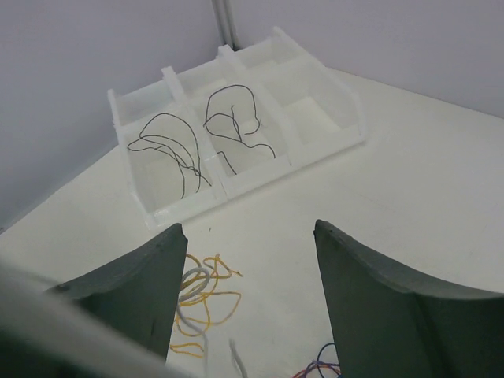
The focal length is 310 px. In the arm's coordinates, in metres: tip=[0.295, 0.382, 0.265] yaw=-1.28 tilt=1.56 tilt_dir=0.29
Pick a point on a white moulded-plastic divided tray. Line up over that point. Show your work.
White moulded-plastic divided tray: at (224, 126)
Spot straight below the gripper: (287, 346)
Gap right in the picture ~ -0.087 m
Gap up in the picture ~ 0.359 m
Picture right, in the arm's axes = (cos(yaw), sin(yaw)) = (cos(-1.28), sin(-1.28)) = (0.287, -0.958)
Picture up, in the arm's axes = (-sin(yaw), cos(yaw)) = (0.958, 0.287)
Move = gap right * picture right + gap up * picture up = -0.087 * (0.287, -0.958) + 0.359 * (0.958, 0.287) = (0.319, 0.186) m
New position = tip + move = (0.295, 0.382) + (0.319, 0.186) = (0.614, 0.568) m
Distance to move = sqrt(0.319**2 + 0.186**2) = 0.369 m
Lined up already (within 0.02 m)? 0.369 >= 0.02, so no
